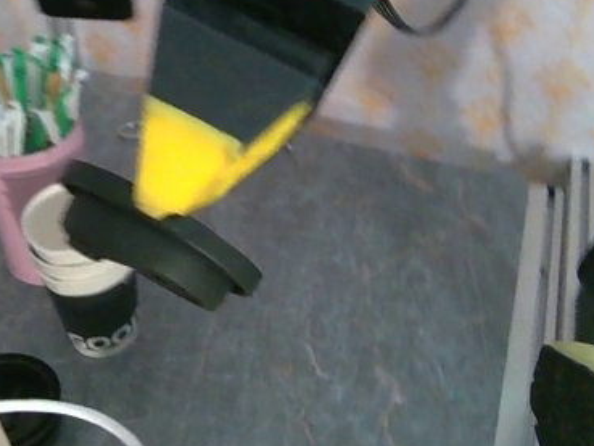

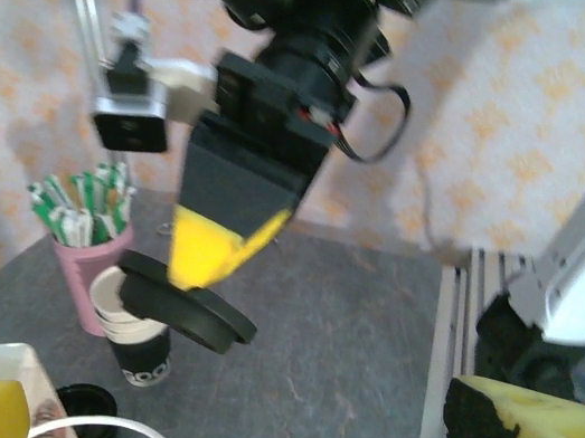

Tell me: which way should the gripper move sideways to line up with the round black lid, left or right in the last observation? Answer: Left
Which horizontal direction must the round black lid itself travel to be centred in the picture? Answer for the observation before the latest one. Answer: Right
